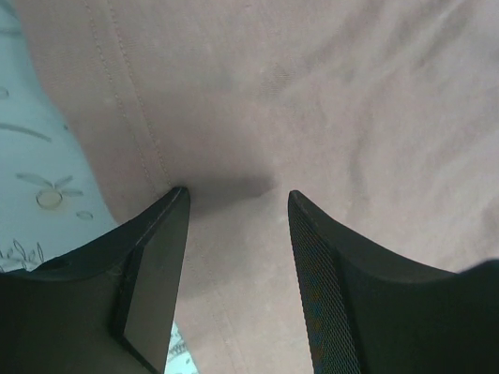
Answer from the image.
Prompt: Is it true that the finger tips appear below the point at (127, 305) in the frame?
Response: No.

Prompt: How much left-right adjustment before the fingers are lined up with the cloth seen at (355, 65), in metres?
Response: Right: 0.051 meters.

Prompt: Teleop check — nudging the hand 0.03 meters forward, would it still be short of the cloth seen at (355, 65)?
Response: Yes.

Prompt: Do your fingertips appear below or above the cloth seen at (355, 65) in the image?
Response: Below.

